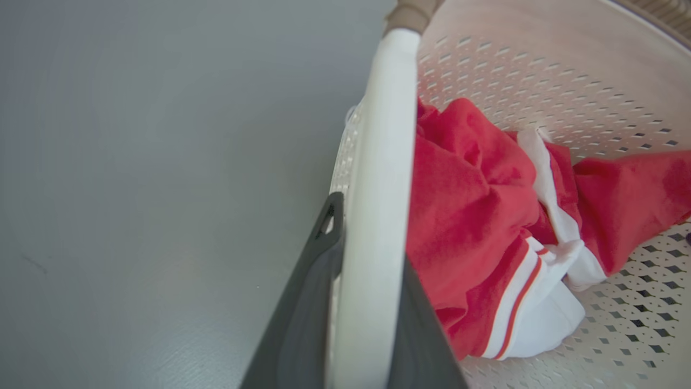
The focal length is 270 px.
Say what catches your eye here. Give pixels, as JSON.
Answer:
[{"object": "white bar", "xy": [370, 254]}]

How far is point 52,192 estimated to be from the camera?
17.8cm
